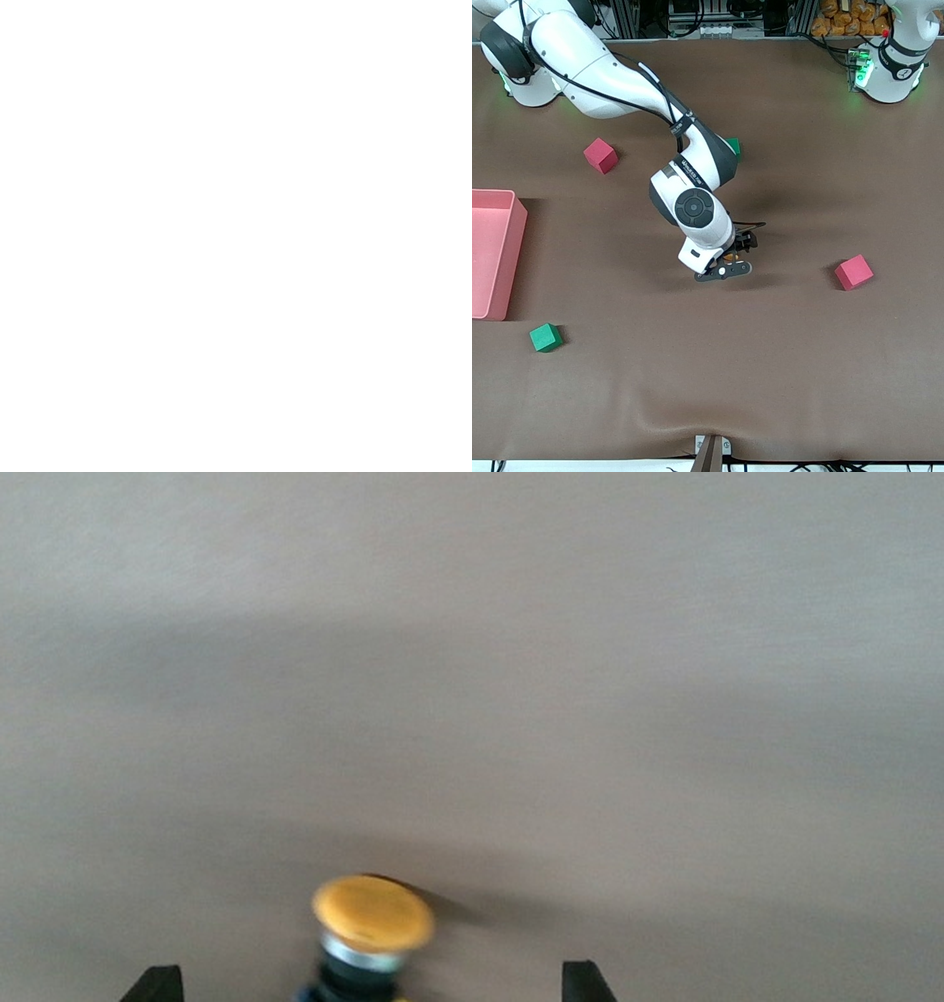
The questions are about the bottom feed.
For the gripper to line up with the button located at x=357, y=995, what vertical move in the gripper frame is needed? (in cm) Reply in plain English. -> The button located at x=357, y=995 is 3.4 centimetres down.
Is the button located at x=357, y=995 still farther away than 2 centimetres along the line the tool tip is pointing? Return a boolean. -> true
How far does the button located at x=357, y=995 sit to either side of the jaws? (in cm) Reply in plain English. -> Around 0.9 centimetres left.
